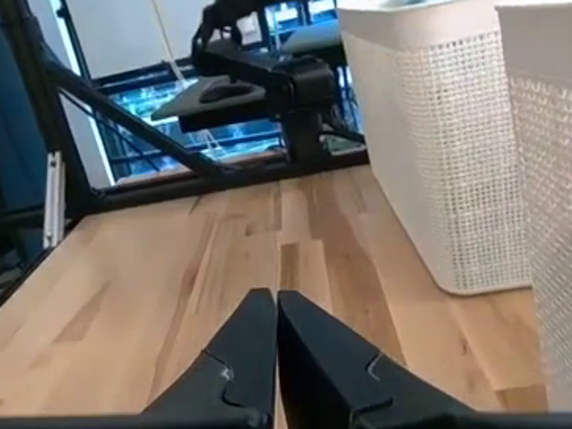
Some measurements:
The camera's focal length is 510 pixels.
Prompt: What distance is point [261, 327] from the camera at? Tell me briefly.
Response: Looks like 0.084 metres.

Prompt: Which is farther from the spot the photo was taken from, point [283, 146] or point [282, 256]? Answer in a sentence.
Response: Point [283, 146] lies farther out.

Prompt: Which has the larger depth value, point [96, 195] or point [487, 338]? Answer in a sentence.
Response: That would be point [96, 195].

